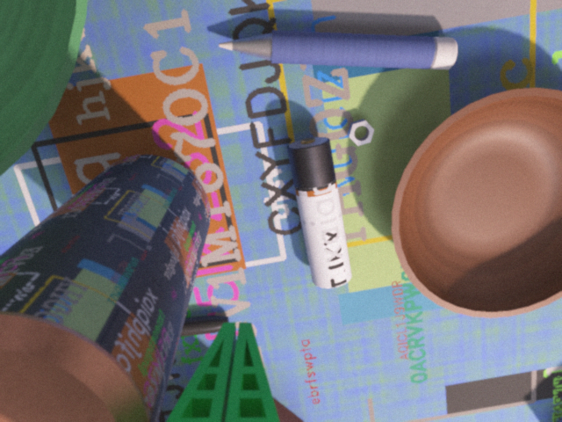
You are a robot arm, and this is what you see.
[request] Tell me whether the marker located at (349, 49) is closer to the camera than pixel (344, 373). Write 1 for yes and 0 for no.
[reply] 1
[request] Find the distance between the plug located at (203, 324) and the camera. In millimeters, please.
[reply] It's 225 millimetres away.
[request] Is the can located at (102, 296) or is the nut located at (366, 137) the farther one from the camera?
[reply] It would be the nut.
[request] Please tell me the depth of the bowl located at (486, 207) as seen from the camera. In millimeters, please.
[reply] Estimated at 216 millimetres.
